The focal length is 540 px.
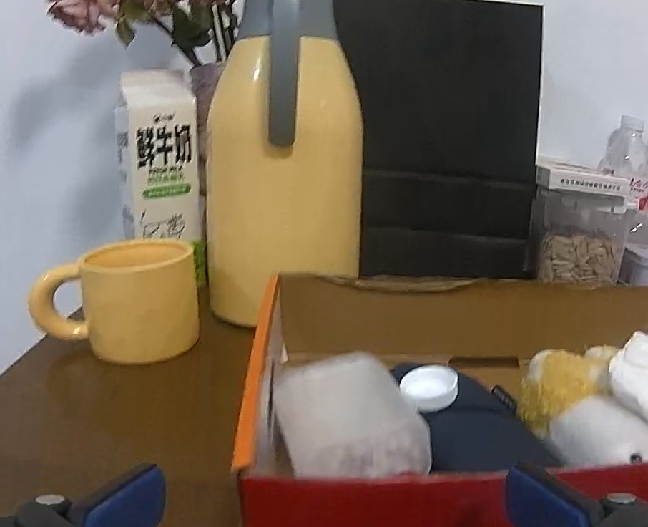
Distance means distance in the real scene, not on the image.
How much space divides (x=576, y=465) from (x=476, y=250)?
356 mm

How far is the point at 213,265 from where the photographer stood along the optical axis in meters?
0.469

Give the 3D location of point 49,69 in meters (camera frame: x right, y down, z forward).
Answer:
(-0.389, -0.288, 0.660)

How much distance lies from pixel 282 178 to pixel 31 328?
0.585m

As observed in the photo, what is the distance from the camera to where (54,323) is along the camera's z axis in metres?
0.399

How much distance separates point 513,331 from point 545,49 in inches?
16.52

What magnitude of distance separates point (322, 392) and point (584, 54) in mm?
590

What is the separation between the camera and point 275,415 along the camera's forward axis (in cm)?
25.6

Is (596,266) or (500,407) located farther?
(596,266)

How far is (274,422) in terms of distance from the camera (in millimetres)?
252

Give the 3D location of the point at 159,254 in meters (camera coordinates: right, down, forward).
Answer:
(-0.141, -0.010, 0.445)

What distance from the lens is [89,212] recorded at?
2.339 feet

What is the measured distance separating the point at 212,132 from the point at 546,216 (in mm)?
357

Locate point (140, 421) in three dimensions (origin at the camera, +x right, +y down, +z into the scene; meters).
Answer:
(-0.117, 0.097, 0.314)

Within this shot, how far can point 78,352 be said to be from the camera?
15.90 inches

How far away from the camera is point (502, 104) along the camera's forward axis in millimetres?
526

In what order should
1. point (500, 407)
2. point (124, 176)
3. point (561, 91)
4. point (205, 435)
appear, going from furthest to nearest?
point (561, 91), point (124, 176), point (205, 435), point (500, 407)

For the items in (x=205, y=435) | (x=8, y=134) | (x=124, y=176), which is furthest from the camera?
(x=8, y=134)

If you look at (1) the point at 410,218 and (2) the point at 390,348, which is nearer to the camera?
(2) the point at 390,348

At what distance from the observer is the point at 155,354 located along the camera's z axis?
39.1 cm

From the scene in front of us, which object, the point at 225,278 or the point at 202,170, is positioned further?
the point at 202,170

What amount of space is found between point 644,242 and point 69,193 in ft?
2.589

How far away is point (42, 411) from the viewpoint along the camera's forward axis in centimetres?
31.7
